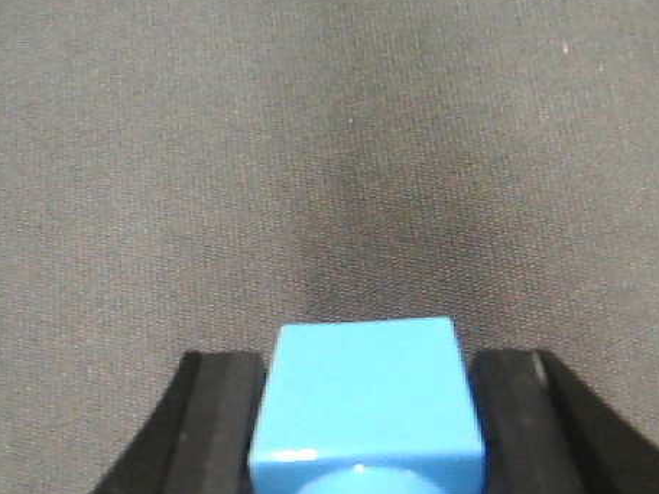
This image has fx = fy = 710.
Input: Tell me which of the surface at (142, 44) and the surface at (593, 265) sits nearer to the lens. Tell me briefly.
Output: The surface at (593, 265) is closest.
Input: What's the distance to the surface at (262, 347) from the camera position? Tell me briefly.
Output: Its depth is about 28 centimeters.
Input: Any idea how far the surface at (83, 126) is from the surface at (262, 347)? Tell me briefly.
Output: 12 centimeters
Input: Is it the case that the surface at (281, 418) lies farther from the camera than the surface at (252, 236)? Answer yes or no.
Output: no
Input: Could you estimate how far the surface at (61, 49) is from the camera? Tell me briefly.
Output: Maybe 31 centimeters.
